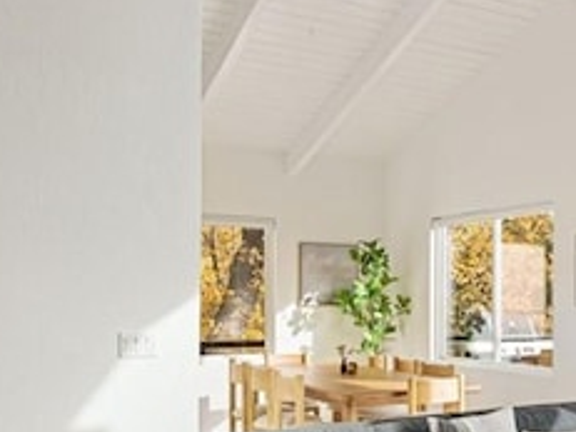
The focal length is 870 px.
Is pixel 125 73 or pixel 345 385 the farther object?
pixel 345 385

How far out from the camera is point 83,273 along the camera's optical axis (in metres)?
4.11

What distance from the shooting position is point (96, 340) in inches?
162

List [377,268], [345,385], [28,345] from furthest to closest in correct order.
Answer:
1. [377,268]
2. [345,385]
3. [28,345]

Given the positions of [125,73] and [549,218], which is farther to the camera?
[549,218]

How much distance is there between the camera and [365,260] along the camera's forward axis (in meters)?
8.20

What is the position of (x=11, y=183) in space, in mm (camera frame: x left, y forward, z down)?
(1116, 4025, -117)

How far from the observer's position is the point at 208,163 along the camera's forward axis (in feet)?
27.3

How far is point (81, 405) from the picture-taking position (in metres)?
4.06

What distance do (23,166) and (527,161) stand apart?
13.0 ft

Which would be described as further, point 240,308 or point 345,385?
point 240,308

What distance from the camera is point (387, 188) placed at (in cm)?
884

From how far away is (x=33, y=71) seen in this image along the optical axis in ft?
13.5

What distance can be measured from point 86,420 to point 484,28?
430cm

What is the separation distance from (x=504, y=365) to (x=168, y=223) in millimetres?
3720

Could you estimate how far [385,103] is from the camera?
7.78 metres

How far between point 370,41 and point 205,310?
2.96 meters

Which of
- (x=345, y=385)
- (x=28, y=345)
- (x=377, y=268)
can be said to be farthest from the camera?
(x=377, y=268)

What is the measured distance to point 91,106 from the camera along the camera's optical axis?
4173 mm

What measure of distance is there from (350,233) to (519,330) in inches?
91.6

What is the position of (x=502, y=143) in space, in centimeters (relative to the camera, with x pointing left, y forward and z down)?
(-174, 703, -60)

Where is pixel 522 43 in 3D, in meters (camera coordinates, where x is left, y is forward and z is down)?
(-1.83, 6.79, -1.36)

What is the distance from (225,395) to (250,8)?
11.5 feet
